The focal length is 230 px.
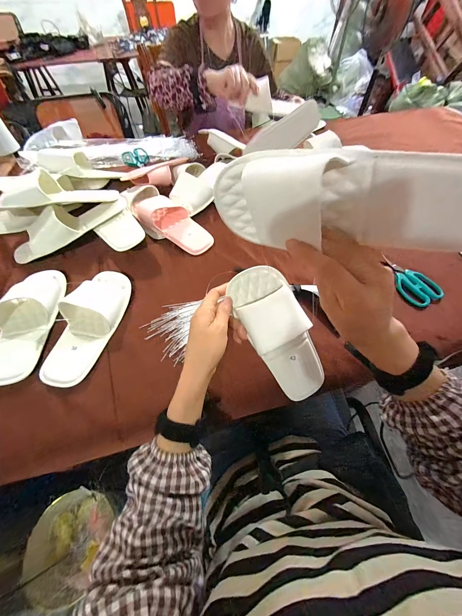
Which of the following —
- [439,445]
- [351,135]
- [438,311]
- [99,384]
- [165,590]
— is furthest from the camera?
[351,135]

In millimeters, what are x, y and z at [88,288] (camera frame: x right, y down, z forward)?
(-279, -39, 451)

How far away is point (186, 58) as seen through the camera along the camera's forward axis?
31.90 inches

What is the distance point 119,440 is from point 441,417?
1.386 feet

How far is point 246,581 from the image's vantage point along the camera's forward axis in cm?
21.5

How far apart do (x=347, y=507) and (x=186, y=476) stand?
9.00 inches

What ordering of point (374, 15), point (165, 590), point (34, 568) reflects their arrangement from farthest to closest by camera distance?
point (374, 15) > point (34, 568) > point (165, 590)

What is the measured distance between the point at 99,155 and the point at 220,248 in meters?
0.595

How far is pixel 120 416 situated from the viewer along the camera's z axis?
0.368m

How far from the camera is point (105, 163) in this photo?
0.772 m

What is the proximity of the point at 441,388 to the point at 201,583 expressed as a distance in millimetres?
348

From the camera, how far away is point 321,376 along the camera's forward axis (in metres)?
0.384

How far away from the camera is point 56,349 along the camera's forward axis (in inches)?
15.74

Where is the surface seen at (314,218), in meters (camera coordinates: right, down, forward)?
(0.068, -0.072, 0.187)

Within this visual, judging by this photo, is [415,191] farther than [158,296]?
No

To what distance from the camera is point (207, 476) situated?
0.270 m

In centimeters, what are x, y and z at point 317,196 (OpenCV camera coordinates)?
(6.4, -8.3, 17.2)

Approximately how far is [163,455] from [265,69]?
52.52 inches

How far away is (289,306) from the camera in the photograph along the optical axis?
1.072 feet

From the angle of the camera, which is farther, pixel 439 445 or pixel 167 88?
pixel 167 88

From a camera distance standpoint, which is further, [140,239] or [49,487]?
[49,487]

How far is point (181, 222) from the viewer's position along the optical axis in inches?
22.57

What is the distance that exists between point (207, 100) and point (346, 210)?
70.3 centimetres
